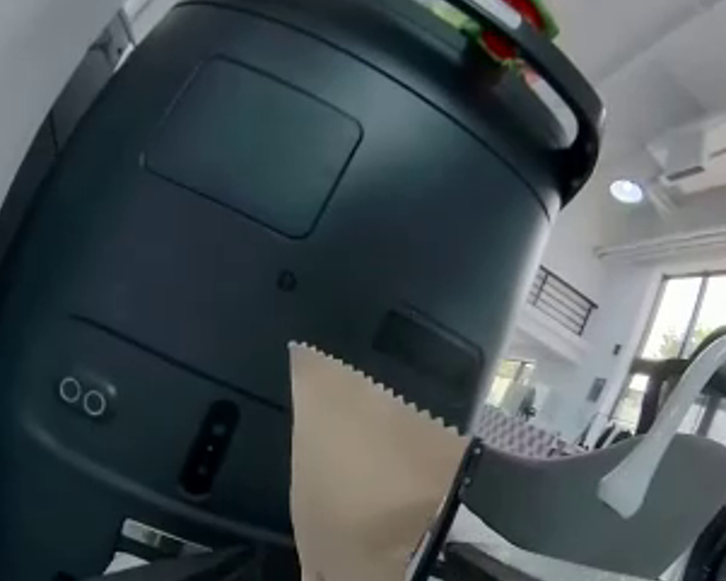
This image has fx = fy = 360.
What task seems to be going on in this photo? A gripper seems to be handling a brown paper bag near a large dark machine.
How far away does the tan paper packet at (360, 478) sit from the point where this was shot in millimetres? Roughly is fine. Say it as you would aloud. seventy-one millimetres
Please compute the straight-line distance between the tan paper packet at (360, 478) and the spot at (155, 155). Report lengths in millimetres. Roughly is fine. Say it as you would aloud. three hundred fourteen millimetres
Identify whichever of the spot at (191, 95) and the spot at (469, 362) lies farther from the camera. the spot at (469, 362)
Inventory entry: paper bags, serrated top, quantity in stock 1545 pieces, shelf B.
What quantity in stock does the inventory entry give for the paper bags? 1545 pieces
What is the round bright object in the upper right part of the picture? It is a light on the ceiling.
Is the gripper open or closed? It can't be clearly told from this photo whether the gripper is open or closed.
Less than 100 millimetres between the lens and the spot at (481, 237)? no
